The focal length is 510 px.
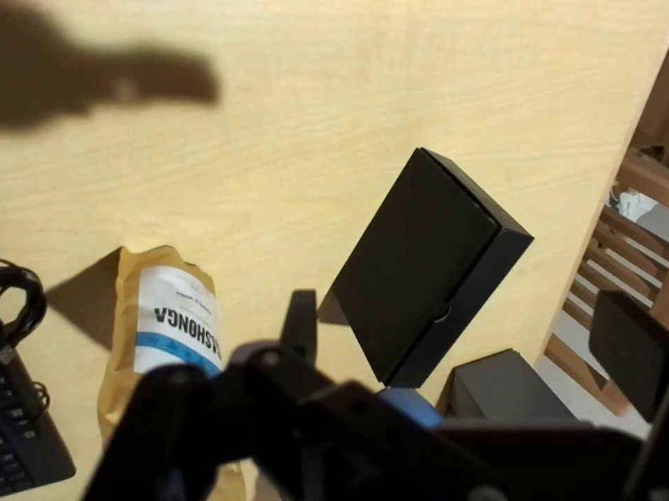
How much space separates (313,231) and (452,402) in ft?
1.462

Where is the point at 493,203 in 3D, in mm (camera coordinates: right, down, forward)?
(146, -43, 463)

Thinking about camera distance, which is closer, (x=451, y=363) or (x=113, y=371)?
(x=113, y=371)

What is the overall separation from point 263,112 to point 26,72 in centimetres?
17.1

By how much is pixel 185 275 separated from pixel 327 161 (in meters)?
0.170

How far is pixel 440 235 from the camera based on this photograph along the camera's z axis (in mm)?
466

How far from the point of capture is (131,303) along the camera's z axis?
0.422 metres

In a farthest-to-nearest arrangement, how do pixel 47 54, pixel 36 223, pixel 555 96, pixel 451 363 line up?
pixel 451 363 → pixel 555 96 → pixel 36 223 → pixel 47 54

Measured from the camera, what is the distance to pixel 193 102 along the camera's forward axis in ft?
1.367

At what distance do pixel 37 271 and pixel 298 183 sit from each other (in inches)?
9.50

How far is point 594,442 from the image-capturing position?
91 mm

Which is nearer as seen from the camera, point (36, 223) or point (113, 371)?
point (113, 371)

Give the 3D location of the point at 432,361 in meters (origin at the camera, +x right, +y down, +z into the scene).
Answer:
(0.097, 0.110, 0.500)

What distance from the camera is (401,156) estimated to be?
52.1cm

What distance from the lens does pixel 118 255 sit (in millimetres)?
475

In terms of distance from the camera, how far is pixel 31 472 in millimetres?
573

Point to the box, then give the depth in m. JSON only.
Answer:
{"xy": [419, 265], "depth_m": 0.481}

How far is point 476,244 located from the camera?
428 millimetres
